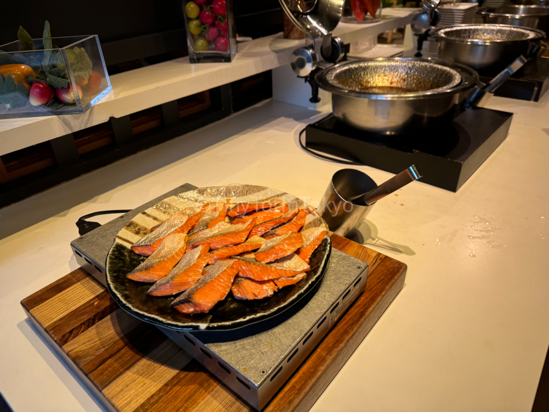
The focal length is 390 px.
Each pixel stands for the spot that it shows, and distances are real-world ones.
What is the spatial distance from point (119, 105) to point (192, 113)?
22.7 inches

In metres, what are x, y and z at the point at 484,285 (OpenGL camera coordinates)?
(0.40, -0.15, -0.74)

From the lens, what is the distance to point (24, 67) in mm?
775

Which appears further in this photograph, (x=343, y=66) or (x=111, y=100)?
(x=343, y=66)

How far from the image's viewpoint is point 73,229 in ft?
3.08

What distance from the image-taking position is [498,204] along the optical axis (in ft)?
3.21

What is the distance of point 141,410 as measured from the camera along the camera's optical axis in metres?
0.51

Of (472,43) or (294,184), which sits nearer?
(294,184)

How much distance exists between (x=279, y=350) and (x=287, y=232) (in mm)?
205

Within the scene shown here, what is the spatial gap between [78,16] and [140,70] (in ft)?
0.64

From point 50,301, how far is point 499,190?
3.48 ft

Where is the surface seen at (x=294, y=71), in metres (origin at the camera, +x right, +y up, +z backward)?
(0.06, 0.43, -1.25)

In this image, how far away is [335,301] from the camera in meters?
0.59

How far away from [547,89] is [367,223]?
4.50 ft

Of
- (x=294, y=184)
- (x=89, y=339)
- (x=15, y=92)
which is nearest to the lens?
(x=89, y=339)

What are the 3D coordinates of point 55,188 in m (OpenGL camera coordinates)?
(-0.62, 0.05, -1.11)

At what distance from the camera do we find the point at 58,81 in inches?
31.7

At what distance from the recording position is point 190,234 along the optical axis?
2.22 ft

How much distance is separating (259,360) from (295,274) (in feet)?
0.43

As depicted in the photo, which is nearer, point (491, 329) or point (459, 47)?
point (491, 329)

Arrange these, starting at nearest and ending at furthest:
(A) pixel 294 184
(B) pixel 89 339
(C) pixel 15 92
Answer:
(B) pixel 89 339 → (C) pixel 15 92 → (A) pixel 294 184

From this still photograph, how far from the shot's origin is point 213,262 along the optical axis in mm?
605

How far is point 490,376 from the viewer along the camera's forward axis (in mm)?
587
